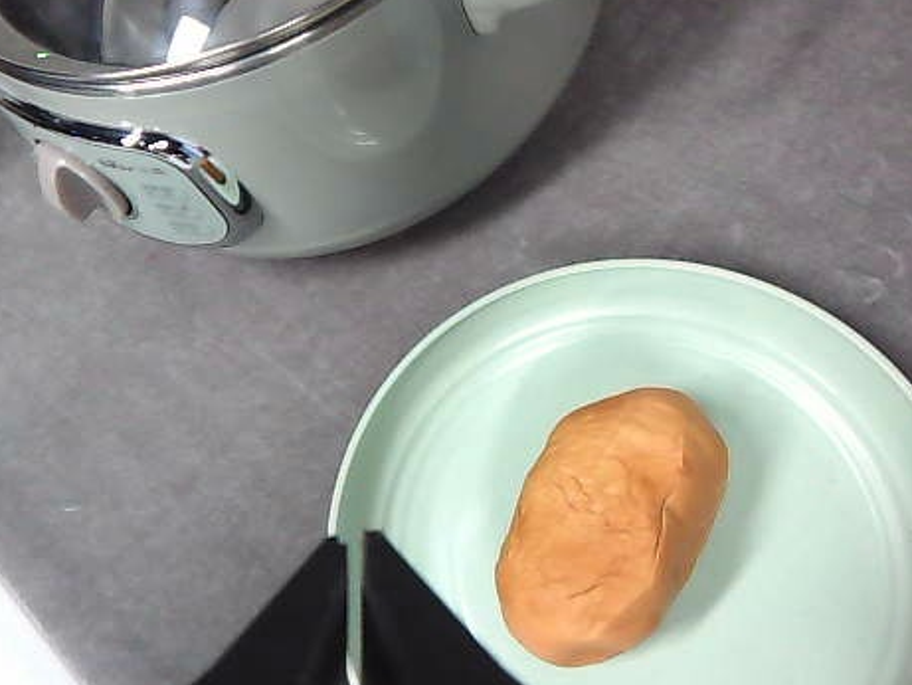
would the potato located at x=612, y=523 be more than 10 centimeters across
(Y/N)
N.
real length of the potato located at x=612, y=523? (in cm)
9.1 centimeters.
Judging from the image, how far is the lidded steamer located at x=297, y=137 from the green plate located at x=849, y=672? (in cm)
23.6 centimeters.
